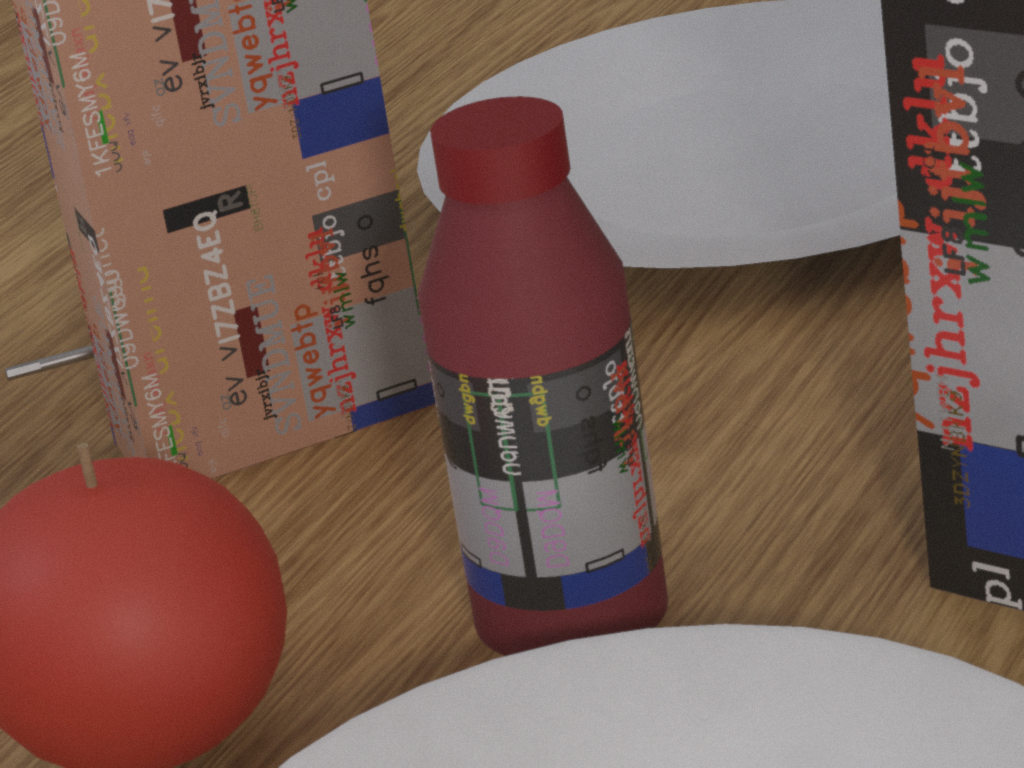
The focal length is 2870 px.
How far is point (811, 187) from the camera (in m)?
0.889
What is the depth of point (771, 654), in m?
0.630
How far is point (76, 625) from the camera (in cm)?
62.1
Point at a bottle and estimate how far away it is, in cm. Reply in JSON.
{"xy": [536, 388], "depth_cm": 64.4}
